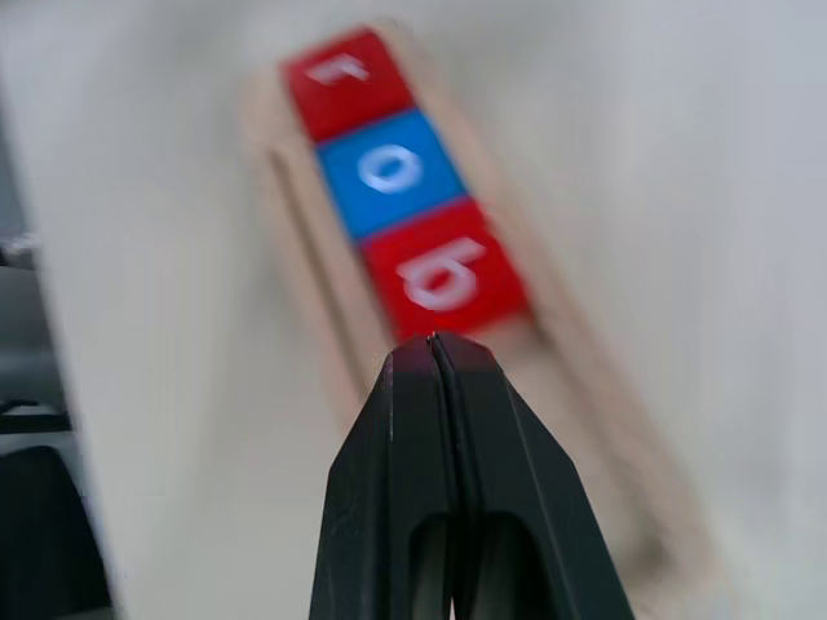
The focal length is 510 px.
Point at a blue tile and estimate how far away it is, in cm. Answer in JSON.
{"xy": [389, 171], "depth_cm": 13.5}
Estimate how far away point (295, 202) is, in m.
0.14
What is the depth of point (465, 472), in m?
0.06
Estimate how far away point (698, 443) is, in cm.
11.2
